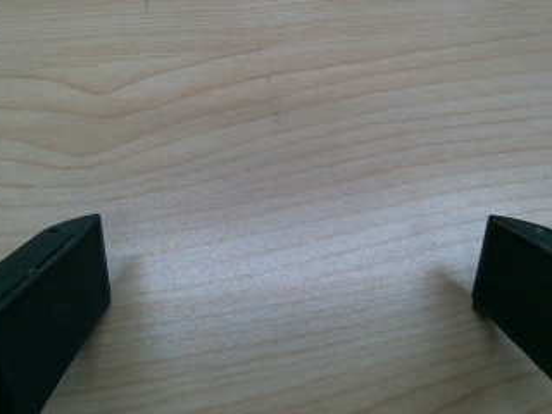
Say whether pixel 4,273 is located less than 100 millimeters from the camera that shot this. Answer yes or no.
Answer:
Yes
Camera-to-pixel 351,263 range? Answer in mm. No need to be exact.
Answer:
108 millimeters
From the camera's point of view, is pixel 544,50 or pixel 171,363 farther away?
Answer:
Pixel 544,50
